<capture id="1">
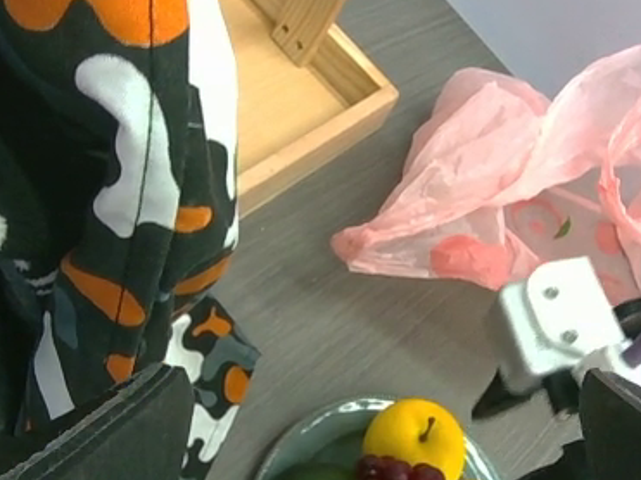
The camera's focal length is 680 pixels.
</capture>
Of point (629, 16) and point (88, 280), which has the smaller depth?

Point (88, 280).

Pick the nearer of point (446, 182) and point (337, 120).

Point (446, 182).

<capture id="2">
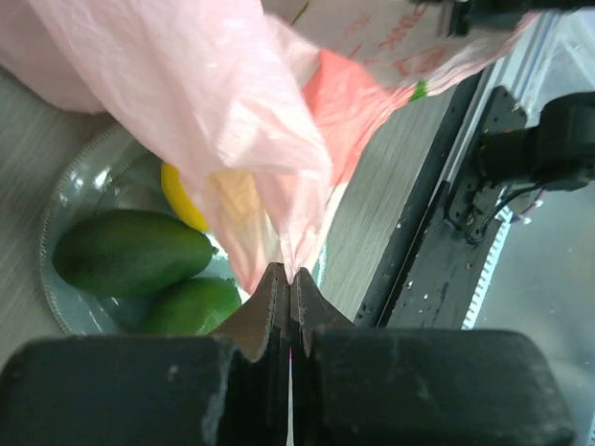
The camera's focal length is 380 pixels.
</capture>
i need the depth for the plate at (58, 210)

Roughly 24.9 centimetres.

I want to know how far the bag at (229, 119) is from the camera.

Roughly 13.8 centimetres.

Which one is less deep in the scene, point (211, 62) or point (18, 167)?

Point (211, 62).

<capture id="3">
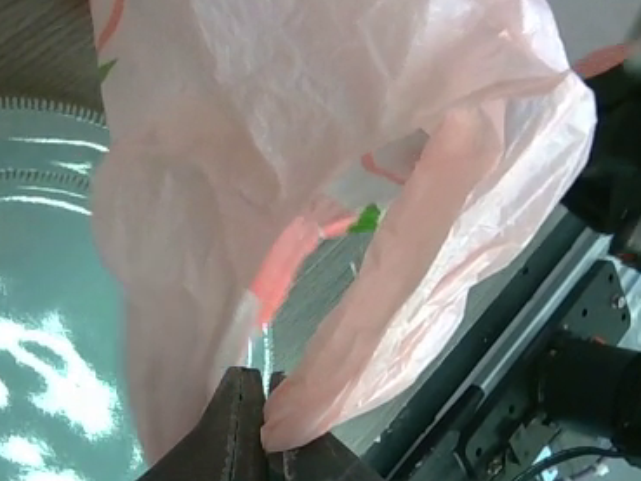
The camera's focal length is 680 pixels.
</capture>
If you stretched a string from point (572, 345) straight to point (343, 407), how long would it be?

Roughly 41.2 centimetres.

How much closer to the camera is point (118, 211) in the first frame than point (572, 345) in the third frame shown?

34.5 centimetres.

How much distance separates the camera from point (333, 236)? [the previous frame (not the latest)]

Roughly 37.1 centimetres.

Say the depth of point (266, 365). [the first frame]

Roughly 55.0 centimetres.

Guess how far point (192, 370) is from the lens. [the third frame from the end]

Roughly 52.0 centimetres.

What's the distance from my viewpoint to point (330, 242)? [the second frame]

Roughly 36.9 centimetres.

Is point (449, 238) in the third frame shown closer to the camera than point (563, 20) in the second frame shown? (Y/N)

Y.

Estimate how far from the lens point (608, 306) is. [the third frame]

Roughly 53.5 centimetres.

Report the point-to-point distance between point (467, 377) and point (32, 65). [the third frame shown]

Roughly 33.7 centimetres.

